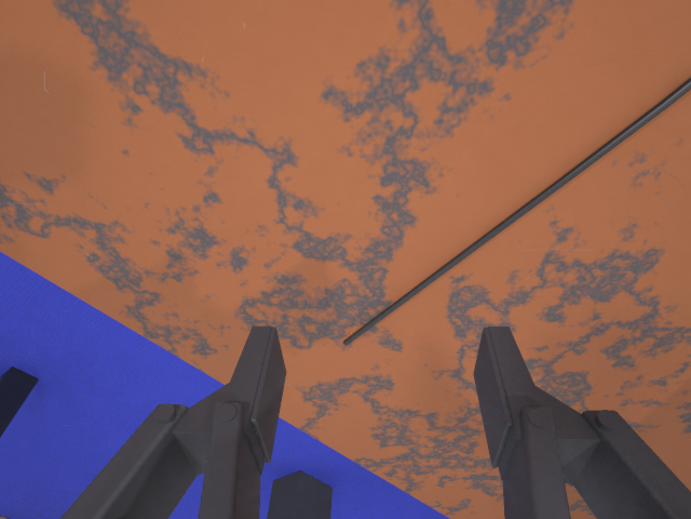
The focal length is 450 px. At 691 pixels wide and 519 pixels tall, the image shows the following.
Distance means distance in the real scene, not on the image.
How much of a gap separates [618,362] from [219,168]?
0.294 m

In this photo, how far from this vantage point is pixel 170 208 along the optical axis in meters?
0.243

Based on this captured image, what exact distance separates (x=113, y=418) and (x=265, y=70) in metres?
1.813

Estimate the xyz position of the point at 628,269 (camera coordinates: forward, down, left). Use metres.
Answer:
(0.257, 0.006, -0.164)

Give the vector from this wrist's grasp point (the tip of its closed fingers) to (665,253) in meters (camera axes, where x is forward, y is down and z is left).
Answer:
(0.114, -0.031, -0.169)

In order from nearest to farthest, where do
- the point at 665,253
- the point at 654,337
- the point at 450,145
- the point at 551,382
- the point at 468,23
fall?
1. the point at 468,23
2. the point at 450,145
3. the point at 665,253
4. the point at 654,337
5. the point at 551,382

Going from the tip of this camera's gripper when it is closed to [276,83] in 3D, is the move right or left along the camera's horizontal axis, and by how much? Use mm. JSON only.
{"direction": "left", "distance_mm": 40}

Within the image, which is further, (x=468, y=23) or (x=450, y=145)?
(x=450, y=145)

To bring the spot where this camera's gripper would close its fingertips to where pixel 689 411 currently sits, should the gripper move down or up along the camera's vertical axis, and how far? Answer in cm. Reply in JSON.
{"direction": "down", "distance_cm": 9.0}

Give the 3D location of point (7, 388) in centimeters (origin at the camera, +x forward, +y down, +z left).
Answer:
(142.1, 41.2, 108.0)

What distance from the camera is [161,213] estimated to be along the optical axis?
24.6 cm

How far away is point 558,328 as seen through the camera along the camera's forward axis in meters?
0.292

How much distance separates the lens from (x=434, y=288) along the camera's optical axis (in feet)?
0.897

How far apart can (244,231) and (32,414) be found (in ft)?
6.211

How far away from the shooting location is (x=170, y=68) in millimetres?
195

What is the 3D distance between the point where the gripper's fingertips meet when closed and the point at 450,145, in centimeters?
12.0

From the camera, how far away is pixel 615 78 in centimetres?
19.0

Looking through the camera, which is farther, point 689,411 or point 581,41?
point 689,411

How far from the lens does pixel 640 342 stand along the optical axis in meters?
0.297

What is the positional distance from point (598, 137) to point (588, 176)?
0.81 inches

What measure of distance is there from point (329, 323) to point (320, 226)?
0.080m

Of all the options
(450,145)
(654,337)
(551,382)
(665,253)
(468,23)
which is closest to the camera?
(468,23)

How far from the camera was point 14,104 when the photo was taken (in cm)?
20.9

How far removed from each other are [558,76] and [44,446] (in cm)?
226.4

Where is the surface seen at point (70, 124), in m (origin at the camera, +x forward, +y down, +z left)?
(0.214, -0.065, 0.132)

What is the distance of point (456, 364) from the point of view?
1.055 ft
